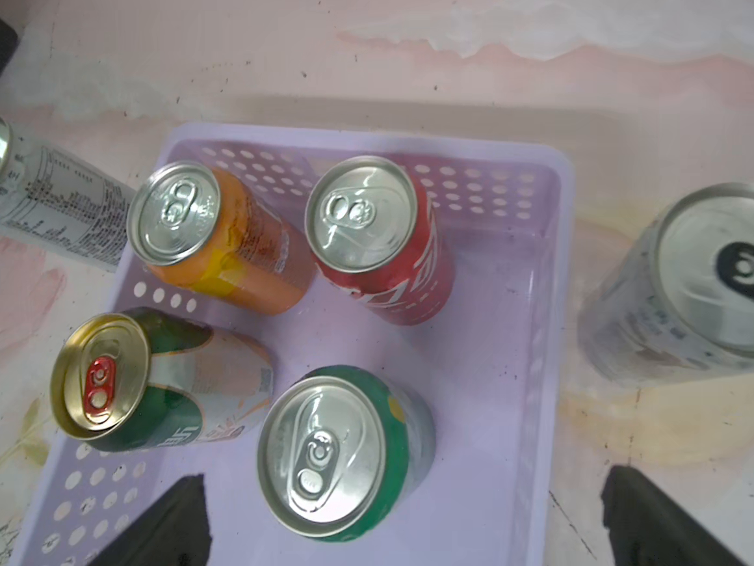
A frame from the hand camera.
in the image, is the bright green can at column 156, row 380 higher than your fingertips yes
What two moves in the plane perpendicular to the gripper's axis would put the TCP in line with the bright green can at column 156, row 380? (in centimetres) 11.7 left and 5.6 down
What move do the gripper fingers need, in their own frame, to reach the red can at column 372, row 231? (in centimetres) 1.6 left, 0.4 up and 12.0 forward
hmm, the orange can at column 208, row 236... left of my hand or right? left
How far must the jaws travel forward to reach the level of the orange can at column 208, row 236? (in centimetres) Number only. 13.4
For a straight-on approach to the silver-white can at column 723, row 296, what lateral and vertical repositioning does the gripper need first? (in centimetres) 9.8 right and 1.4 up
